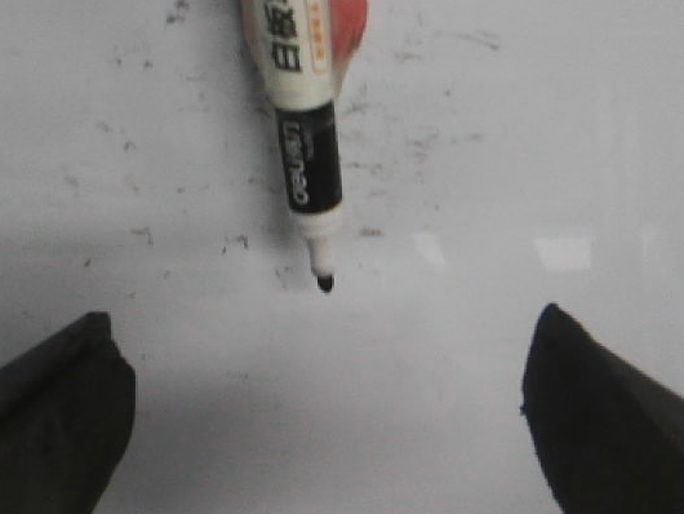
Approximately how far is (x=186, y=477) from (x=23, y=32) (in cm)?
17.5

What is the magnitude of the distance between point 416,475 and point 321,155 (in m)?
0.165

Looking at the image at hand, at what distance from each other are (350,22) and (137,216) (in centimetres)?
8.5

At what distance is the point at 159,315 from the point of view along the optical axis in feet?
0.673

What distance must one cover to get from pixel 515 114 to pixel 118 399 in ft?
0.401

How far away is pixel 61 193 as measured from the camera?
17.6 centimetres

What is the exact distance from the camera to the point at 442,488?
268mm

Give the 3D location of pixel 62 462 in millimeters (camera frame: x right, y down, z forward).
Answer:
(-39, 29, 92)

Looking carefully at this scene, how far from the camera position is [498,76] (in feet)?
0.538

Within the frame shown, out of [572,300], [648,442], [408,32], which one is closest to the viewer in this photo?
[648,442]

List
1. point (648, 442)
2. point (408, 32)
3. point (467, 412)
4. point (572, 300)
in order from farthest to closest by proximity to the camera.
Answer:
point (467, 412), point (572, 300), point (408, 32), point (648, 442)

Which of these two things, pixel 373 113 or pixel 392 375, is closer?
pixel 373 113

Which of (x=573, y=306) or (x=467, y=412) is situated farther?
(x=467, y=412)

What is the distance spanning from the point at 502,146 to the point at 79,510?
0.441 feet

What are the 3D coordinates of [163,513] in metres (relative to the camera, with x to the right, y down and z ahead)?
(-0.073, 0.105, 0.267)

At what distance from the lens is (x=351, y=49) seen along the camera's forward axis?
0.143 m

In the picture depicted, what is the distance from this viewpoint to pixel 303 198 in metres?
0.152

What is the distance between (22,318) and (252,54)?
0.120 metres

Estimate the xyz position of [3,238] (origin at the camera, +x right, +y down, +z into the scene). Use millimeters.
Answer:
(-98, -6, 184)

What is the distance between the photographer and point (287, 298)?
204mm

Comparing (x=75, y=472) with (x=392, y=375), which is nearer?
(x=75, y=472)

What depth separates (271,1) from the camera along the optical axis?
125 millimetres

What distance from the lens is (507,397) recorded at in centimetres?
23.7
